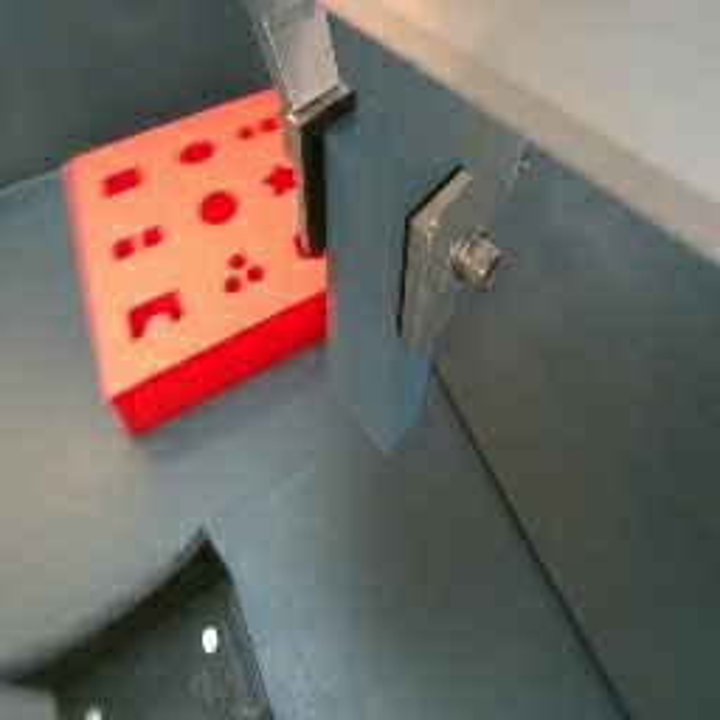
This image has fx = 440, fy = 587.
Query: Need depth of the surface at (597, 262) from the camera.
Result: 30.9cm
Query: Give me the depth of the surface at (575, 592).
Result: 30.6cm
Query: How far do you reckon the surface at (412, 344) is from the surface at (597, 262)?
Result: 23.6cm
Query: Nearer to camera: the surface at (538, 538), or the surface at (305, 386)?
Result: the surface at (538, 538)
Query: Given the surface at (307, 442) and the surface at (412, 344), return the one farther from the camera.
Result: the surface at (307, 442)
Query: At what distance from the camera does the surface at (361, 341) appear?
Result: 16.4cm
